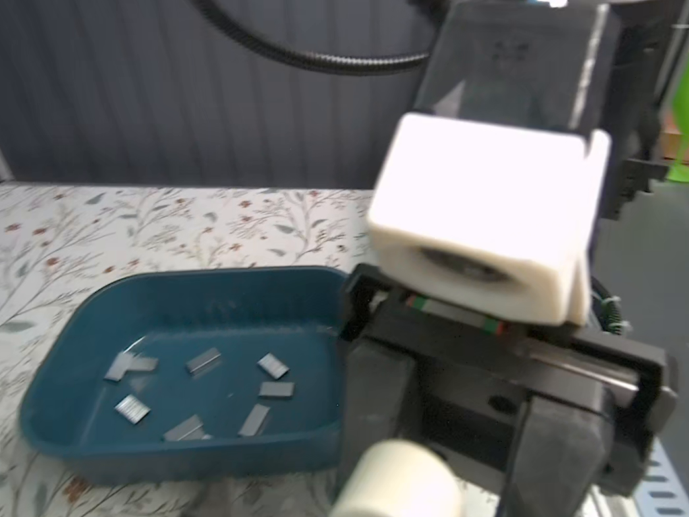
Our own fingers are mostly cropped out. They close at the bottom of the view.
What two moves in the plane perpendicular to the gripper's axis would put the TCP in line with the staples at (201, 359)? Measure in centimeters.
Left by 14.8 centimeters, down by 18.0 centimeters
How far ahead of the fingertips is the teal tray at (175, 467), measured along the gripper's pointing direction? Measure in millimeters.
146 millimeters
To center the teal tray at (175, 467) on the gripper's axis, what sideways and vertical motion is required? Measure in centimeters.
Left by 12.9 centimeters, down by 17.2 centimeters
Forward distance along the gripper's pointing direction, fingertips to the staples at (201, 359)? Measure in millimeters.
257 millimeters
